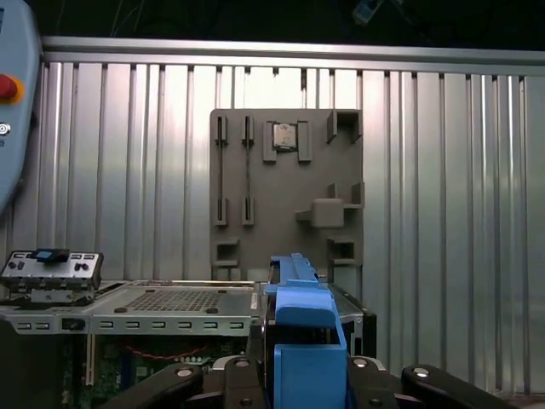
How far does the blue rail at (312,375) lie from the point of view of this shot? Say it as you would aloud. ten centimetres
How far does point (250,303) lie from the point of view of this shot? Say it as you would aloud. thirty-three centimetres
How far does the grey fixture plate at (285,187) lie from the point of view of this shot? Say it as you would aloud. forty-six centimetres
How far does point (304,169) lie from the point of view of this shot? Say it as you would aloud. forty-six centimetres
How far does point (44,60) lie from the point of view of this shot? Say it as you would aloud. forty-six centimetres
